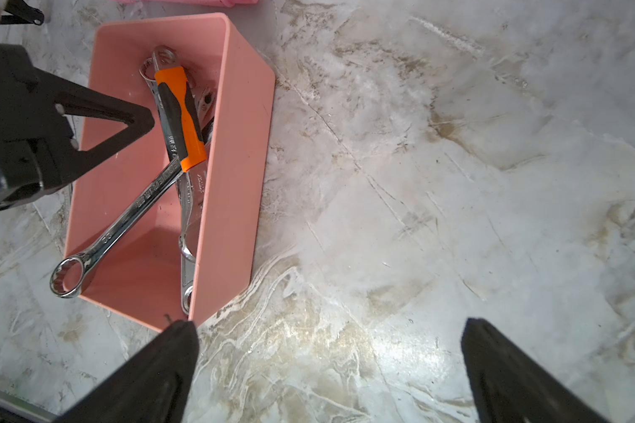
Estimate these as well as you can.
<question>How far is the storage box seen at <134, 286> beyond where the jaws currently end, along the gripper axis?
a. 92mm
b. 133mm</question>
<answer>b.</answer>
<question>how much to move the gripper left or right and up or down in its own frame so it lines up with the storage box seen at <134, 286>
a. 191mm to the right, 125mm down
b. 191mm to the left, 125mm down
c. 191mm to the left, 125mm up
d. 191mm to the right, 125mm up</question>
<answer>b.</answer>
